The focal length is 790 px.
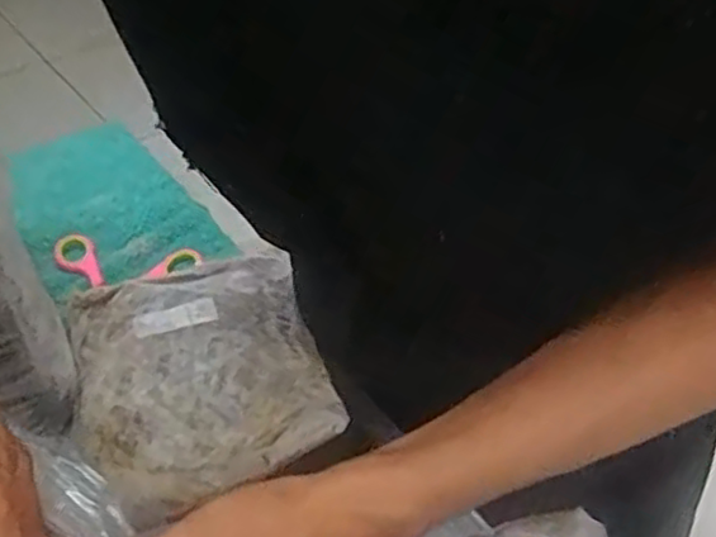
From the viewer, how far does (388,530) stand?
303 mm

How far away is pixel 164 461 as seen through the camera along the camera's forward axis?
0.487 metres

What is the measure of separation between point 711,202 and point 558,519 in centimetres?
19.0

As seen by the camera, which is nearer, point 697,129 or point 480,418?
point 480,418

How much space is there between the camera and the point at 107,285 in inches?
23.91

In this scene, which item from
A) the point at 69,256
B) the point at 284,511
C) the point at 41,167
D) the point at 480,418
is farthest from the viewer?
the point at 41,167

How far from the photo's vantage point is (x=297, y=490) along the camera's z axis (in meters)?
0.293

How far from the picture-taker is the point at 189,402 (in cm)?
51.2

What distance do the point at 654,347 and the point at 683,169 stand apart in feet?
0.374

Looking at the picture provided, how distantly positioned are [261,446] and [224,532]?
21.0 cm

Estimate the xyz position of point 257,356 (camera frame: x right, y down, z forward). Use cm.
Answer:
(-6.8, 6.0, 53.9)

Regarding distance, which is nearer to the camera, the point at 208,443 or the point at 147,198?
the point at 208,443

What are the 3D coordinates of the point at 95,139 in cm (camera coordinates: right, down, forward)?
(-24.4, -12.0, 73.4)

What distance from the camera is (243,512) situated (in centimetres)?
28.3

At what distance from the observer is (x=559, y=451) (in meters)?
0.328

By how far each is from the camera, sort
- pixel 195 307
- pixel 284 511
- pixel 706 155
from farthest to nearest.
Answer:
pixel 195 307 > pixel 706 155 > pixel 284 511

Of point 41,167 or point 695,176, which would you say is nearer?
point 695,176

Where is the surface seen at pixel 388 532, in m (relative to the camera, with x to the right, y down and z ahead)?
(0.012, 0.101, 0.304)

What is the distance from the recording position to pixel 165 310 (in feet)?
1.872

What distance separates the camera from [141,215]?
67.5cm

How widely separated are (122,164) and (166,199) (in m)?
0.071

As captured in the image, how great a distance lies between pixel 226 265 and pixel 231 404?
14.1 cm
